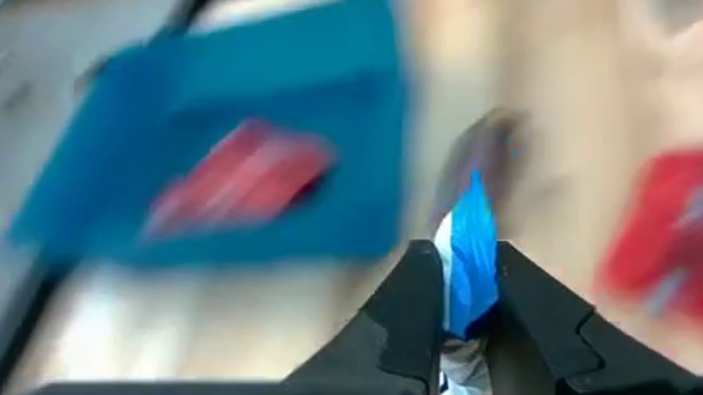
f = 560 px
- how far is pixel (372, 72) from pixel (674, 139) in real life
- ~8.7in
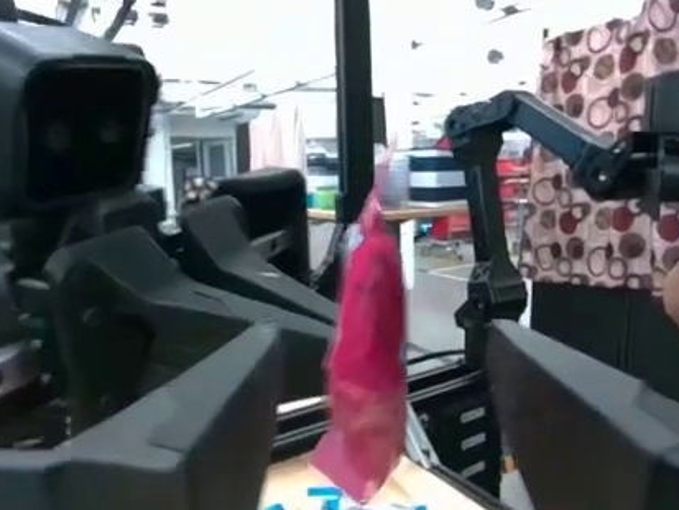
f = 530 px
- how far is pixel (485, 9) from pixel (536, 364) in real life
- ~173.4in
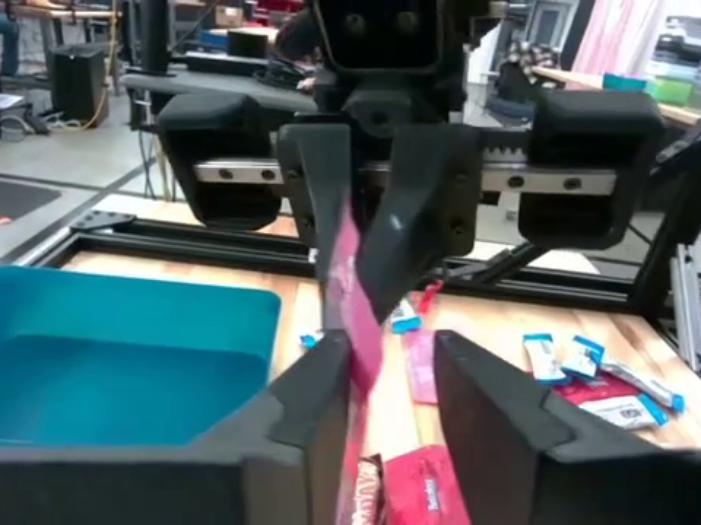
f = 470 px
- how far is pixel (13, 26) from pixel (98, 105) in real life
- ~29.7in
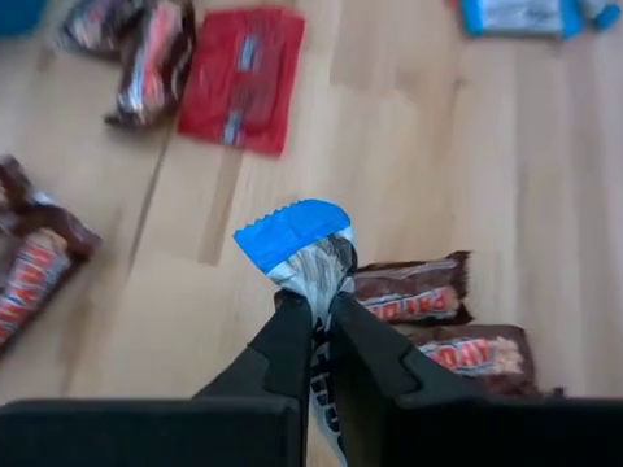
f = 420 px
- how far is pixel (129, 356) from pixel (419, 107) in real life
- ~9.2in
